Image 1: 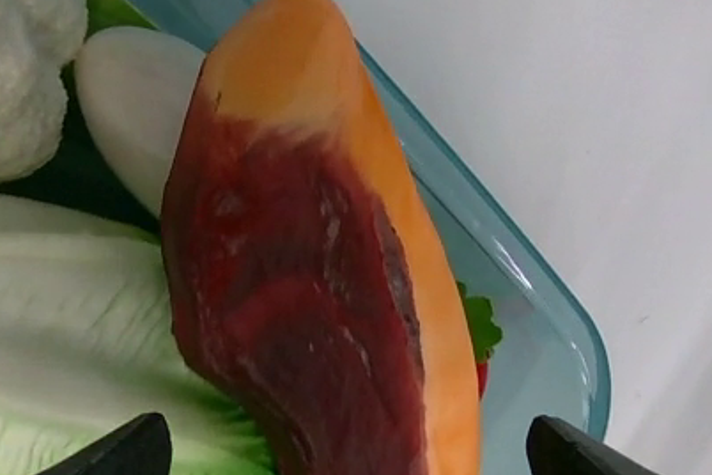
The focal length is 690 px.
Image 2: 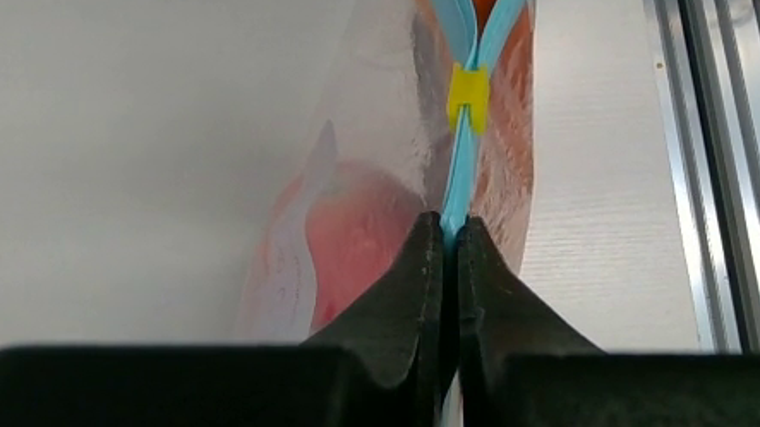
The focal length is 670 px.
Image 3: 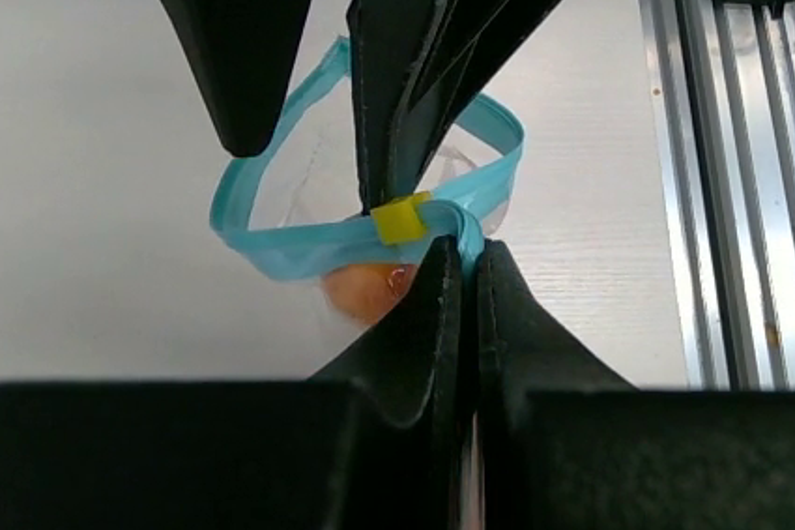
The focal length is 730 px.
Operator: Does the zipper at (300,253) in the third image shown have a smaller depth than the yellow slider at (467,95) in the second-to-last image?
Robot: No
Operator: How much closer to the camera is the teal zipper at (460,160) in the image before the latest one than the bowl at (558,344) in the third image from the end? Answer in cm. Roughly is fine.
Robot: 13
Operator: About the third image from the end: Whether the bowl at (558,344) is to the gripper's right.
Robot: Yes
